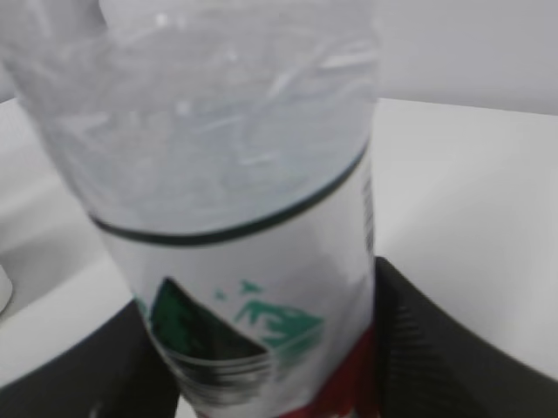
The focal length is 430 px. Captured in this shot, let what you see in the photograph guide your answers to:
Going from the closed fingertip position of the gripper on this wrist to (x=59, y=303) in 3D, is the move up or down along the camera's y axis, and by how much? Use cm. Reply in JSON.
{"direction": "down", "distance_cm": 3.6}

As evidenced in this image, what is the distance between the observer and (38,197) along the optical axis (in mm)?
357

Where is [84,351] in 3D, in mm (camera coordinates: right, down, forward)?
(-35, 28, 76)

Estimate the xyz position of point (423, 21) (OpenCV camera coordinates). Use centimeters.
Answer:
(11.7, -14.1, 35.4)

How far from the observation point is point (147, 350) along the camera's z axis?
0.081 metres

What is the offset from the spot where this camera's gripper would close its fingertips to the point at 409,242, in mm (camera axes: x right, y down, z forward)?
(68, 0, 103)

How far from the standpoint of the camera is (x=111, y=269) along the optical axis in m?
0.256

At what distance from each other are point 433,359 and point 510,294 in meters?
0.136

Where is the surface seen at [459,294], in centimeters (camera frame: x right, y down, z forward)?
(7.9, 4.5, 19.0)

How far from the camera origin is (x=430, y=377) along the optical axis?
0.224 ft

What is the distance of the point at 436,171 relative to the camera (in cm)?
27.4

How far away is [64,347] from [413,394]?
19.1 centimetres

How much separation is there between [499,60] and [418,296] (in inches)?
11.97

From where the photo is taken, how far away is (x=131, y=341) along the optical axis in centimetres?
7.9

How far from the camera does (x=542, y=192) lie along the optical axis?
23.7cm

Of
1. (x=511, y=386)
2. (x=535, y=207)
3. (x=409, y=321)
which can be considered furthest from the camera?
(x=535, y=207)

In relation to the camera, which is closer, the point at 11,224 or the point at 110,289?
the point at 110,289

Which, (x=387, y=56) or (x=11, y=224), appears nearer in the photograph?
(x=11, y=224)

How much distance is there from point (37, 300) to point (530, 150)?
0.310 metres

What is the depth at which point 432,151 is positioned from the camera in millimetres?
295

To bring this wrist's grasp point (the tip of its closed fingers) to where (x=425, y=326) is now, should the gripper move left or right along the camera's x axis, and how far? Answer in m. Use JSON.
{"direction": "right", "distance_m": 0.029}

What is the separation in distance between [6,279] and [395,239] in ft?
0.750

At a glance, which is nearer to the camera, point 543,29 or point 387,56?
point 543,29

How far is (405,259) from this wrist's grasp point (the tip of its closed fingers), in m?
0.113

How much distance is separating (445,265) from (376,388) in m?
0.118

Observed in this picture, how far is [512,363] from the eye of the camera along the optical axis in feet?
0.229

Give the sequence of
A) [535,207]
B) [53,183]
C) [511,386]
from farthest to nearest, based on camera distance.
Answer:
[53,183] → [535,207] → [511,386]
